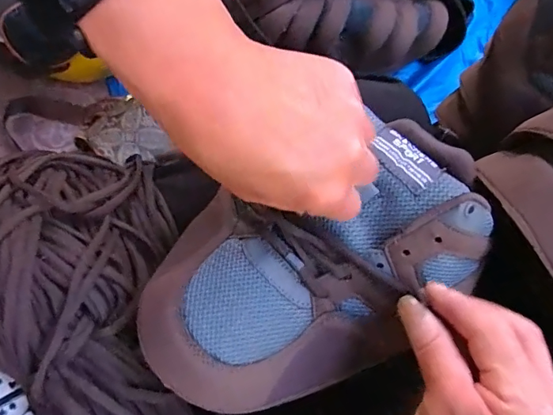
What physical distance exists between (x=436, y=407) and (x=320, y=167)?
0.373 ft

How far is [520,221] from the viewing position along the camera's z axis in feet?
0.815

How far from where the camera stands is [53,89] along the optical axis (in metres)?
0.757

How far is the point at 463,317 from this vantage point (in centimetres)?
21.6

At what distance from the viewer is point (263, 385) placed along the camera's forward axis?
250 millimetres

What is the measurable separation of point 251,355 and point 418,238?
10.3cm

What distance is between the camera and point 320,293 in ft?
0.838

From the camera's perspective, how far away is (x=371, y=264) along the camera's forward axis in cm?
25.0

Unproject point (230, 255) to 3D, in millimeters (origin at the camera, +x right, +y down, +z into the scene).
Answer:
(-25, 26, 254)

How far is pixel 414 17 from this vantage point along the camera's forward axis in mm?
738

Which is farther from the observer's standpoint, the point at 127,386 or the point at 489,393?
the point at 127,386

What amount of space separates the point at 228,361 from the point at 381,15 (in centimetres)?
65.0

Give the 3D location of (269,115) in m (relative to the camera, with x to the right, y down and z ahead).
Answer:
(-0.003, -0.035, 0.176)

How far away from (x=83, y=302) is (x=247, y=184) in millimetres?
148

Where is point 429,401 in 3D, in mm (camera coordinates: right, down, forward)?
(66, 84, 207)

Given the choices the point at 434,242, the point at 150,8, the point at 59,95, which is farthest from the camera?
the point at 59,95

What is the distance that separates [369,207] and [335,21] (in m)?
0.550

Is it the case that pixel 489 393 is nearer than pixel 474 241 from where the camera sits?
Yes

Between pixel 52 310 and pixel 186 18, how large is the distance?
0.634 feet

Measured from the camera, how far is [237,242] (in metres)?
0.257

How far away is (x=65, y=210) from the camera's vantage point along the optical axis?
11.82 inches

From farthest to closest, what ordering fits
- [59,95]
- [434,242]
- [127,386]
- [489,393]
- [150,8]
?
1. [59,95]
2. [127,386]
3. [434,242]
4. [489,393]
5. [150,8]

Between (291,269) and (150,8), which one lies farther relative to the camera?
(291,269)
